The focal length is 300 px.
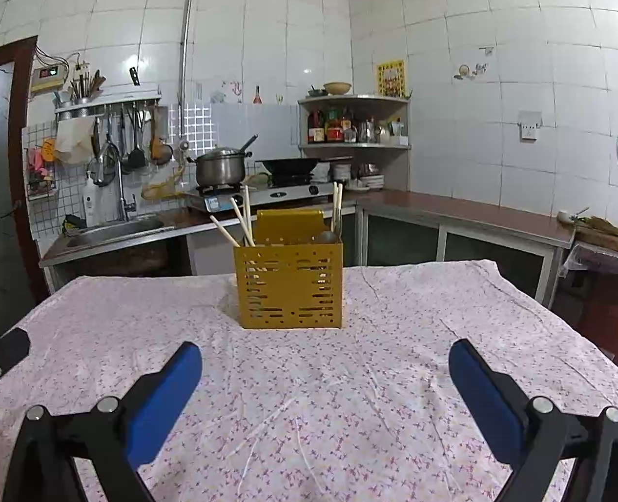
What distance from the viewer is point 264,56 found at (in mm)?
1656

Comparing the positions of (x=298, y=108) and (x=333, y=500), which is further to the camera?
(x=298, y=108)

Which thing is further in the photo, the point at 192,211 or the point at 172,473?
the point at 192,211

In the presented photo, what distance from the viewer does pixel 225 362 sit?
0.363 m

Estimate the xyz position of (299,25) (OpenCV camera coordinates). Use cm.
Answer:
(-9.1, -162.0, 172.0)

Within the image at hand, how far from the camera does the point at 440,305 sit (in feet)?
1.548

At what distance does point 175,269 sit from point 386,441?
3.886ft

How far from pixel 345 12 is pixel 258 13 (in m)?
0.844

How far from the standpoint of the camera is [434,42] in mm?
1485

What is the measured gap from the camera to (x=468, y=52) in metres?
1.335

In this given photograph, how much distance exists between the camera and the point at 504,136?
1334 mm

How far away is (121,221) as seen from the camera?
1.289 m

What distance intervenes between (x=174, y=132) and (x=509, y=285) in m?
1.648

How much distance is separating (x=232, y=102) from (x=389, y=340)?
5.569ft

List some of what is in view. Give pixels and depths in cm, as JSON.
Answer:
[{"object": "yellow utensil caddy", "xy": [291, 285], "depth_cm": 42.3}, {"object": "chopsticks", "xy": [246, 230], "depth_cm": 46.3}]

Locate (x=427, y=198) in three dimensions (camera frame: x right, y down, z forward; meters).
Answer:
(0.695, -0.309, 1.655)

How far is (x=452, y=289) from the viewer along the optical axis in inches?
21.03

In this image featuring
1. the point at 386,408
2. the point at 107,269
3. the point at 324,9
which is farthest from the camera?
the point at 324,9
